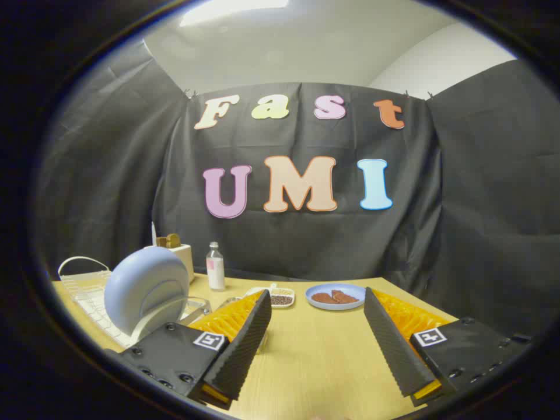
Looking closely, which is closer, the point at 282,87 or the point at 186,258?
the point at 186,258

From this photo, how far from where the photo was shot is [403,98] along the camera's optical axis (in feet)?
2.994

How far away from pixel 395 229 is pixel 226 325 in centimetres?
90.7

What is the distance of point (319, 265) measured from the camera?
883mm

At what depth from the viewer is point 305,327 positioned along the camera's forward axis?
1.197 ft

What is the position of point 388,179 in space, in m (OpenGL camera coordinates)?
(0.551, 0.187, -0.861)

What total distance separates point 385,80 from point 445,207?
5.707ft

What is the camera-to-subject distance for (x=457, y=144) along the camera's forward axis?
24.05 inches

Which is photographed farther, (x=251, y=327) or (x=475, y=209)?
(x=475, y=209)

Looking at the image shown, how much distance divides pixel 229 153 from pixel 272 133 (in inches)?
10.62

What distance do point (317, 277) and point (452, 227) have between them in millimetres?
745

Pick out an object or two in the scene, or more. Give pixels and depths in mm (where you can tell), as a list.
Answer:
- white wire dish rack (83,286)
- white box-like holder (182,256): 608 mm

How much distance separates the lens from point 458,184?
2.018ft

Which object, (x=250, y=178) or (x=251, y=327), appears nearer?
(x=251, y=327)

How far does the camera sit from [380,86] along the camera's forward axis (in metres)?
1.427

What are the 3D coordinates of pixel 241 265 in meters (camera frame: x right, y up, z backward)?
(-0.213, -0.322, -0.950)

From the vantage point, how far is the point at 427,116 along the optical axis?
0.791m

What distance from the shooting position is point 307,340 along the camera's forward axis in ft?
1.017
